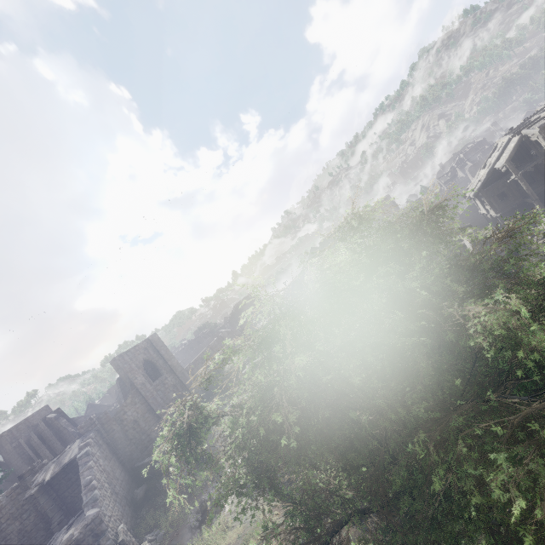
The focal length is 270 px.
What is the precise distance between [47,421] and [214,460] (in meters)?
37.2

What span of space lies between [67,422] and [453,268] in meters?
40.1

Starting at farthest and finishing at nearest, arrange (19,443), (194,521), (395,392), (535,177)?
(19,443), (535,177), (194,521), (395,392)

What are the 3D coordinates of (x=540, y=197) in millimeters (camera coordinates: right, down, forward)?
(28409, -7904, 28906)

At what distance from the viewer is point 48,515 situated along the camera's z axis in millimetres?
22328

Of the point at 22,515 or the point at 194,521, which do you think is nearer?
the point at 194,521

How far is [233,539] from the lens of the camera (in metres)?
13.2

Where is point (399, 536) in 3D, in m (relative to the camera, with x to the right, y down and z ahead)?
(1.37, 2.83, 2.93)

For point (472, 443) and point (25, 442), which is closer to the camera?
point (472, 443)

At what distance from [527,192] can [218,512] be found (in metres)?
36.4

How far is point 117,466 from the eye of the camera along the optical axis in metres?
23.9

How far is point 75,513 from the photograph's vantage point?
23.3 metres

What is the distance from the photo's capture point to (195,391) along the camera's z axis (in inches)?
1350

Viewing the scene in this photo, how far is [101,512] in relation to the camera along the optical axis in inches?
681

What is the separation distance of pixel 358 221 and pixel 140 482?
31.3 meters

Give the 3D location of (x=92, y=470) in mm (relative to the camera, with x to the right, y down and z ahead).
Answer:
(-13146, 14452, 19891)

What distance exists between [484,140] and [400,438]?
10403cm

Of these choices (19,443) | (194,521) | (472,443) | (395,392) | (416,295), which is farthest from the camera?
(19,443)

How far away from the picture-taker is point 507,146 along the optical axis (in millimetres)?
26859

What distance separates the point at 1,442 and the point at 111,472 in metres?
31.0

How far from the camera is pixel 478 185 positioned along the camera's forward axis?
29.0 m

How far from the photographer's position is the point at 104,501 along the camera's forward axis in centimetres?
1838

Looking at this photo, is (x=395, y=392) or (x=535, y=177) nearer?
(x=395, y=392)
